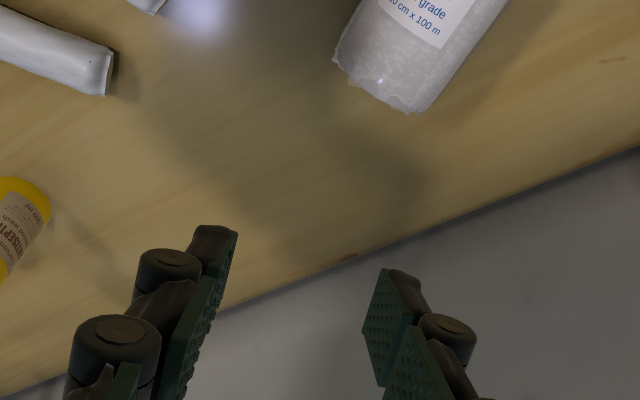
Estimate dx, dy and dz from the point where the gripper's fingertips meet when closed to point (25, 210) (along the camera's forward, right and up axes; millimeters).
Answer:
(175, -173, 26)

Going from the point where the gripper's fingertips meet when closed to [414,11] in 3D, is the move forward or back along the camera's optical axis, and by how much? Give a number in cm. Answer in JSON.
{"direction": "forward", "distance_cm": 6.0}

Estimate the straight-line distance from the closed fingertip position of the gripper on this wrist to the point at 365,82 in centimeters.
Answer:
12.0

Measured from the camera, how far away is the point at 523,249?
0.311 metres

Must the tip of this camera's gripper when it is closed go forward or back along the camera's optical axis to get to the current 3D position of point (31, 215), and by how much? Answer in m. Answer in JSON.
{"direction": "forward", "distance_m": 0.178}

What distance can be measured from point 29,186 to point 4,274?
0.061m

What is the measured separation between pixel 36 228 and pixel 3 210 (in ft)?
0.080

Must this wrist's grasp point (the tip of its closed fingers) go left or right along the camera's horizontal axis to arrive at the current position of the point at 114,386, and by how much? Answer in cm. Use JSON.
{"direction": "left", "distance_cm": 2.8}

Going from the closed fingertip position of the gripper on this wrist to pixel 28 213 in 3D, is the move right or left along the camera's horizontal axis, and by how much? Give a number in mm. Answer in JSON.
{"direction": "left", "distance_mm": 172}

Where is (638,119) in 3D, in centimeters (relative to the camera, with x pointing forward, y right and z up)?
(30.5, 17.3, 4.4)

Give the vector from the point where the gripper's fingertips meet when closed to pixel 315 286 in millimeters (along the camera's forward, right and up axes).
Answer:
(221, 2, -27)

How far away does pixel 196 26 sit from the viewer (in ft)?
0.956

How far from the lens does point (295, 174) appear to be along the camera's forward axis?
1.122 feet

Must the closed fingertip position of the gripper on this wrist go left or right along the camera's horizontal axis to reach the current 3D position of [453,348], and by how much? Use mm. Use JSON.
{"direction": "right", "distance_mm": 40}

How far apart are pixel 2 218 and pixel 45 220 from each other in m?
0.036

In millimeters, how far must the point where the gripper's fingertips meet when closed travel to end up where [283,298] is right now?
234

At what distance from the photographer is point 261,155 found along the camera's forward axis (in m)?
0.336

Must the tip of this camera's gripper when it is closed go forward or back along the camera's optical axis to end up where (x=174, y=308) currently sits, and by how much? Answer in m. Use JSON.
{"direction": "back", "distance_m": 0.045}

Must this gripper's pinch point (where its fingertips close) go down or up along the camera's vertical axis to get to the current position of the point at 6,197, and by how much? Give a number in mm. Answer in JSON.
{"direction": "up", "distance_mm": 34}

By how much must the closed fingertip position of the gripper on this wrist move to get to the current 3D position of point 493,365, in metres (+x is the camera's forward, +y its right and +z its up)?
(0.100, 0.088, -0.046)
